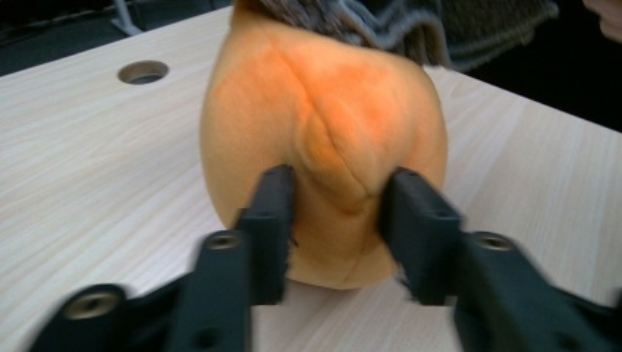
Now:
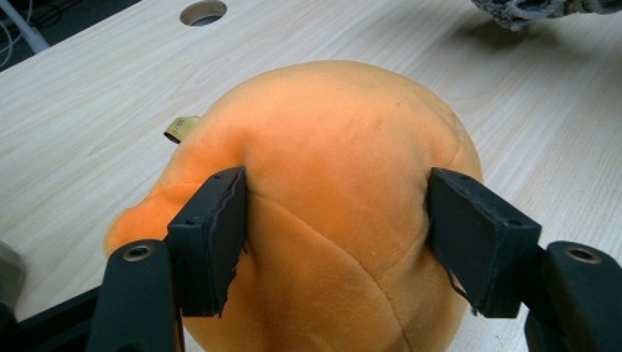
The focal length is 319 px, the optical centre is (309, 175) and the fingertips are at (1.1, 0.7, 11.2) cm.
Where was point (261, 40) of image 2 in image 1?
[200, 104]
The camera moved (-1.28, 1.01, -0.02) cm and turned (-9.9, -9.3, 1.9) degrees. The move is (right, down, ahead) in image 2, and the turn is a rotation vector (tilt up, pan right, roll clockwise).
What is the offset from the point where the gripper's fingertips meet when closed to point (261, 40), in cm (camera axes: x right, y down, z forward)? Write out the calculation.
In image 1: (200, 104)
Lens distortion: small, but the parallax is too slight for a reliable depth
Estimated depth ~ 29.1 cm
Right of the camera = (x - centre x) * depth / focal length = (261 - 309) * 29.1 / 319 = -4.4 cm
Down from the camera = (y - centre y) * depth / focal length = (40 - 175) * 29.1 / 319 = -12.3 cm
From the fingertips = (right, down, depth) - fingertips = (-4.4, -12.3, 29.1) - (1.1, 0.7, 11.2) = (-5.5, -13.0, 17.9) cm
Between the fingers? no
